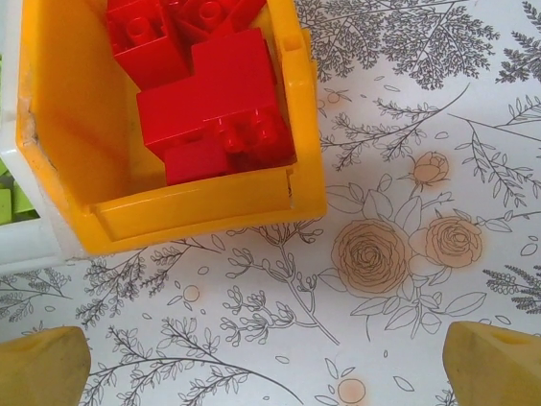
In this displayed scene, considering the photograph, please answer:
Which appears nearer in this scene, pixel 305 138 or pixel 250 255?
pixel 305 138

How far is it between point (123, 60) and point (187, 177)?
75 mm

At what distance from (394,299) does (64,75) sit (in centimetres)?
19.5

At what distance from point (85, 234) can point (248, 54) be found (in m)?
0.111

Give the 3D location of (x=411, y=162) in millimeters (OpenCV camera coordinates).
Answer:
(76, -22, 203)

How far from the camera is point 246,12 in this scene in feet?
0.729

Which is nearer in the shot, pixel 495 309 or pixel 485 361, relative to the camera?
pixel 485 361

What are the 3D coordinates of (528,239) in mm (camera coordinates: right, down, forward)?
(126, 18, 184)

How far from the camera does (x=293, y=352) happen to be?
0.615 ft

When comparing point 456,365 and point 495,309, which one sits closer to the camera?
point 456,365

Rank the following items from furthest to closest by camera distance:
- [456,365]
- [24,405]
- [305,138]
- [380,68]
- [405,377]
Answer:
[380,68]
[405,377]
[305,138]
[456,365]
[24,405]

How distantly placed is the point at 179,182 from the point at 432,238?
0.425 feet

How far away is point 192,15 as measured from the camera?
0.726 feet

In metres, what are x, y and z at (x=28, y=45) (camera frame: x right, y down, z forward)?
(-0.108, -0.070, 0.162)

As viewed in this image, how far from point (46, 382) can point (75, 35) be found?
0.178 meters

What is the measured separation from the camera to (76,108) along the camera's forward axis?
0.588 feet

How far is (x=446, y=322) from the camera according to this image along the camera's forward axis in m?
0.180

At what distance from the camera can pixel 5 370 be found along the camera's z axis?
6.8 cm

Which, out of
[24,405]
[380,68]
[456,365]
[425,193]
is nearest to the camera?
[24,405]

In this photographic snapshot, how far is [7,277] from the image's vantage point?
223 millimetres

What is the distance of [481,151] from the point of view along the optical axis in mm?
198

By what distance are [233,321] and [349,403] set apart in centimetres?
6.8

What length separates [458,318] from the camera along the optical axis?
18.0 cm
